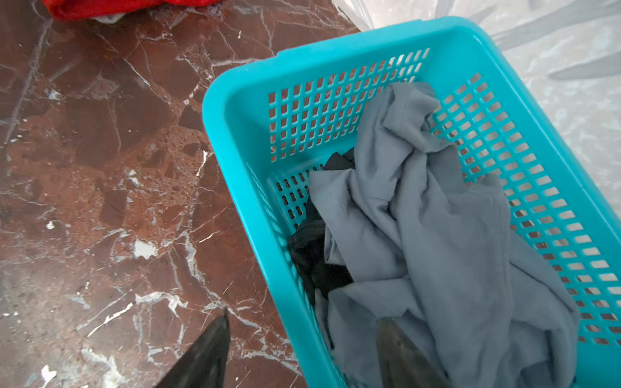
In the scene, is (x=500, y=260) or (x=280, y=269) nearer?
(x=280, y=269)

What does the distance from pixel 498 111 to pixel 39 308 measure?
0.420 m

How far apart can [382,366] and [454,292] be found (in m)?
0.109

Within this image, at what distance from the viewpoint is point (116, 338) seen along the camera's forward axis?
178mm

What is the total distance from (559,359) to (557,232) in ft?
0.328

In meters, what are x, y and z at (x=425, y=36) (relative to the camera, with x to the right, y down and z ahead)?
(0.099, -0.128, 0.204)

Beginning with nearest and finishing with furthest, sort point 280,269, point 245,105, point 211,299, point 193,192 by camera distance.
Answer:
point 280,269
point 245,105
point 211,299
point 193,192

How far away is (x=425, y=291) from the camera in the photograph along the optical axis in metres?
0.167

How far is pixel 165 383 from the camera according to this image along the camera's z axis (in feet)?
0.195

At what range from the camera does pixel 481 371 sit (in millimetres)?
155

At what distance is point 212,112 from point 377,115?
0.145 m

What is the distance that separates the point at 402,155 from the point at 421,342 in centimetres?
13.4

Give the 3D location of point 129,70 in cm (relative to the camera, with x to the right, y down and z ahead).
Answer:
(-19.6, -12.5, 24.1)

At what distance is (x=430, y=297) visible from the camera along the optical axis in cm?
16.5

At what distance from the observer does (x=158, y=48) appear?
0.842 ft

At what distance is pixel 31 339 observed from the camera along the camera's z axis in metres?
0.165

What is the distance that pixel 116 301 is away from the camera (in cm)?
18.4

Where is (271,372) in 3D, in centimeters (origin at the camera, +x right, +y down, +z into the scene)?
(-3.4, 14.6, 19.7)

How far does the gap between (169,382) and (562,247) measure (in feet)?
0.986

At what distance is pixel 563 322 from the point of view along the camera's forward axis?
6.81 inches

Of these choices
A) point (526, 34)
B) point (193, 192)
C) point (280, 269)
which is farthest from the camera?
point (526, 34)

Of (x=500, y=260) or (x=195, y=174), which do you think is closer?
(x=500, y=260)

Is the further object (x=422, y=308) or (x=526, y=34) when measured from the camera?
(x=526, y=34)
